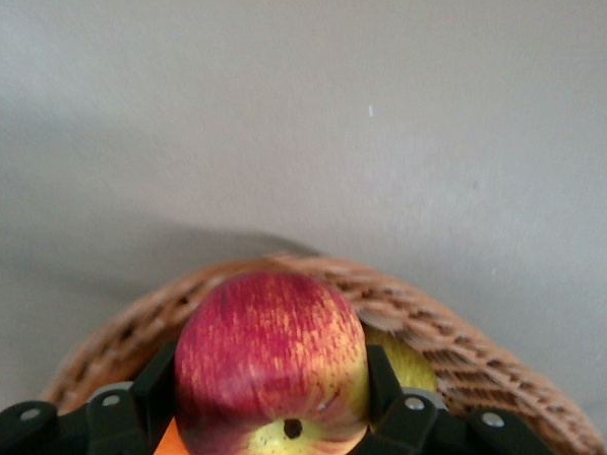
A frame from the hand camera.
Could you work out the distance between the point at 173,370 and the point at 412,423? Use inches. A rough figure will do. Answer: 3 inches.
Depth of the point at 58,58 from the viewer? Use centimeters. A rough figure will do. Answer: 21 centimeters.
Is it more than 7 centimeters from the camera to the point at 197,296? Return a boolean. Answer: True
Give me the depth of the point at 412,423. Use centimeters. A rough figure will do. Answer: 10 centimeters.
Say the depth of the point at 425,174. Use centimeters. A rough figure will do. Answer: 25 centimeters.
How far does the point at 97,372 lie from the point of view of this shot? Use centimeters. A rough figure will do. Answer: 17 centimeters.
